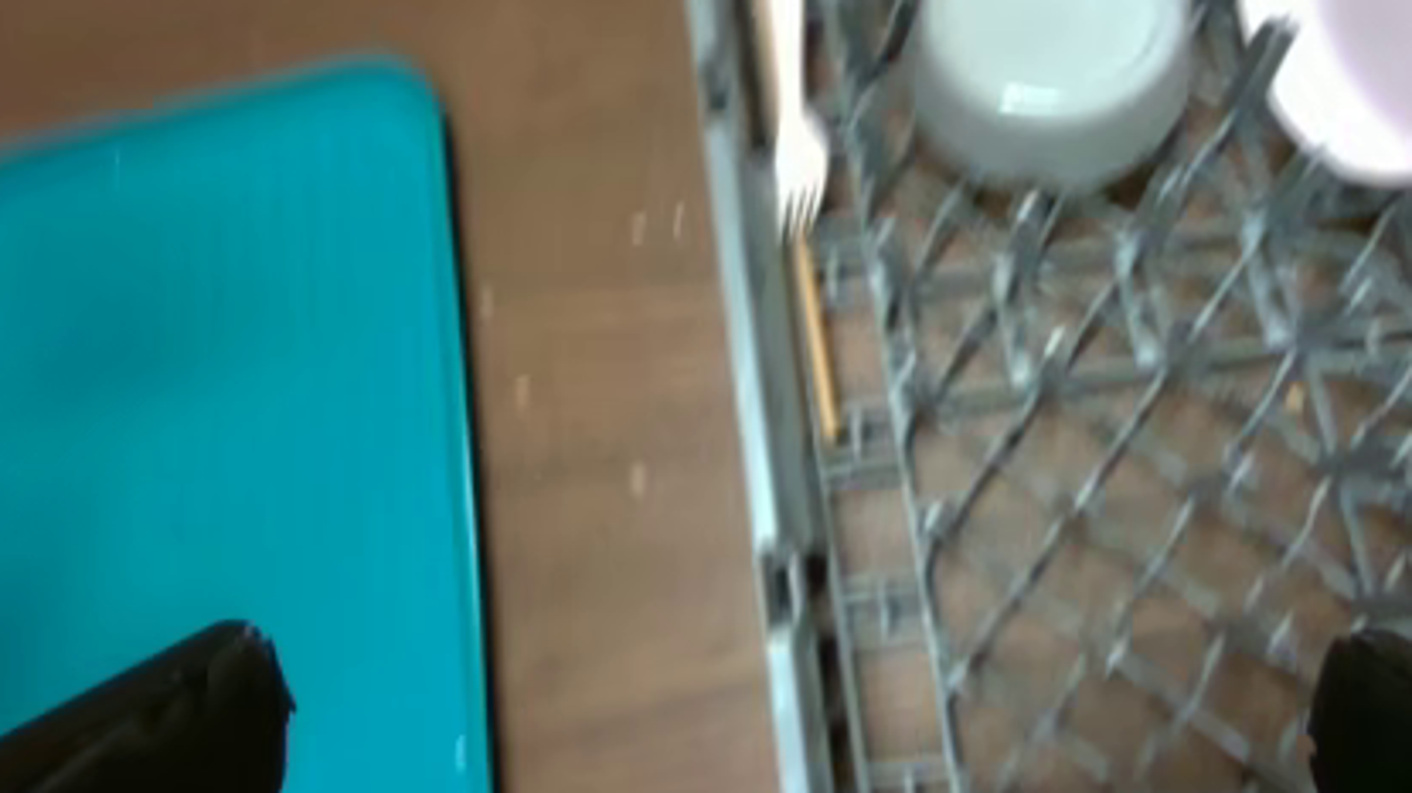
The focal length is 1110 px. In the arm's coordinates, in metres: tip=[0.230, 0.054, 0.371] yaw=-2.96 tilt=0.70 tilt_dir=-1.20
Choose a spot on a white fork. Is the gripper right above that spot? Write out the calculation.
White fork: at (801, 144)
Where the gripper would land: (944, 594)
Gap right in the image ~ -0.057 m
Gap up in the image ~ 0.189 m
Image right, in the arm's axes = (cos(yaw), sin(yaw)) = (cos(-2.96), sin(-2.96)) = (-0.984, -0.181)
Image up, in the arm's axes = (-sin(yaw), cos(yaw)) = (0.181, -0.984)
Move = gap right * image right + gap up * image up = -0.057 * (-0.984, -0.181) + 0.189 * (0.181, -0.984) = (0.090, -0.176) m
Goal = tip + move = (0.230, 0.054) + (0.090, -0.176) = (0.320, -0.122) m
Distance to move = sqrt(0.090**2 + (-0.176)**2) = 0.198 m
Lined up (within 0.02 m)? 0.198 >= 0.02, so no
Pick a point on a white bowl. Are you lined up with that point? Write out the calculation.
White bowl: at (1046, 52)
Where the gripper would land: (944, 594)
Gap right in the image ~ 0.045 m
Gap up in the image ~ 0.197 m
Image right, in the arm's axes = (cos(yaw), sin(yaw)) = (cos(-2.96), sin(-2.96)) = (-0.984, -0.181)
Image up, in the arm's axes = (-sin(yaw), cos(yaw)) = (0.181, -0.984)
Move = gap right * image right + gap up * image up = 0.045 * (-0.984, -0.181) + 0.197 * (0.181, -0.984) = (-0.009, -0.202) m
Goal = tip + move = (0.230, 0.054) + (-0.009, -0.202) = (0.221, -0.148) m
Distance to move = sqrt((-0.009)**2 + (-0.202)**2) = 0.202 m
Lined up (within 0.02 m)? 0.202 >= 0.02, so no
